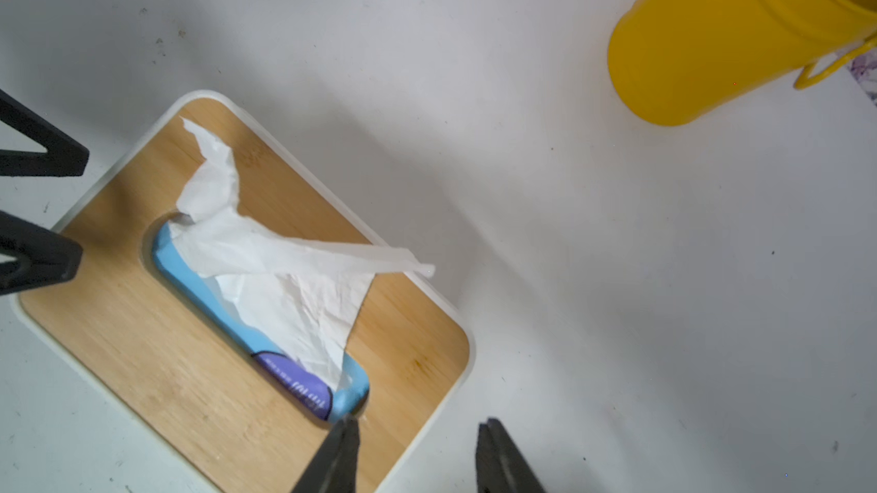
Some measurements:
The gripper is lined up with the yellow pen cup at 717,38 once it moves 17.9 cm right and 9.6 cm up.
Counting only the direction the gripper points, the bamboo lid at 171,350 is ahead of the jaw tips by 4.7 cm.
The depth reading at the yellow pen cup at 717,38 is 20.5 cm.
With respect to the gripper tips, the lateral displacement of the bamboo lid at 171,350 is 10.1 cm left.
